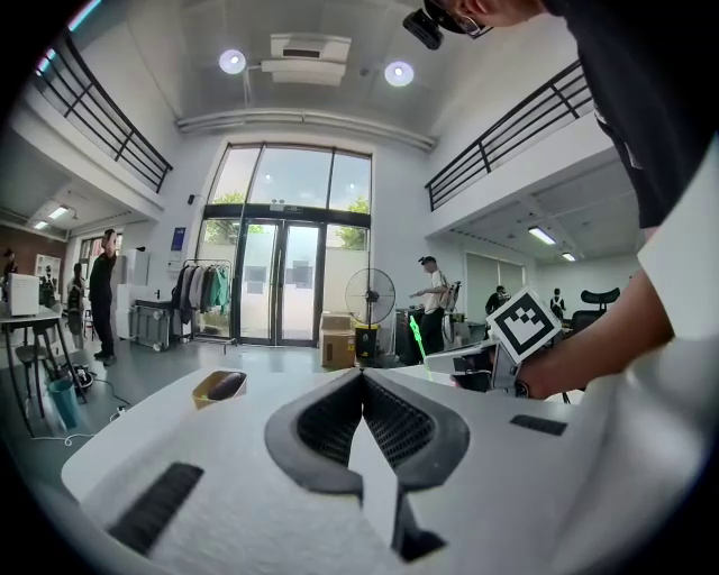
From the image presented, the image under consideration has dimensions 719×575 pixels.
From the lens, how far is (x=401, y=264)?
137.91 inches

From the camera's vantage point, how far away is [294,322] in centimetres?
318.6

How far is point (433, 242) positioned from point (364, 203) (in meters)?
1.82

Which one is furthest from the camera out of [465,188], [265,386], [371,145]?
[371,145]

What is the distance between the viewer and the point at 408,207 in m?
3.61

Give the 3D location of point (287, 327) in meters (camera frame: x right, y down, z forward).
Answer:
(-1.437, 0.811, 3.143)

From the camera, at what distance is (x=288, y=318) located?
3154 mm

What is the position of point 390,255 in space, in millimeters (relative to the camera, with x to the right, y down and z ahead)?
(633, -644, 3460)

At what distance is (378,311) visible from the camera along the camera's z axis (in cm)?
265.4

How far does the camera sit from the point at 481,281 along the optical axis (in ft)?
13.75

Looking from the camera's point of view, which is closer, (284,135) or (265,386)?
(265,386)

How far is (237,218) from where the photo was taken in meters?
2.91

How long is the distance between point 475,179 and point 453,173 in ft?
2.07

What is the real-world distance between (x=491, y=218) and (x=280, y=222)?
4387 millimetres

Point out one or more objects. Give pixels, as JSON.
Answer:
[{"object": "stick", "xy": [417, 335]}]

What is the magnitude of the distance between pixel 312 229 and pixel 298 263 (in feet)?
2.52

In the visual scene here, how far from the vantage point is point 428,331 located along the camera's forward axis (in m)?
2.52

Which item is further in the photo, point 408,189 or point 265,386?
point 408,189
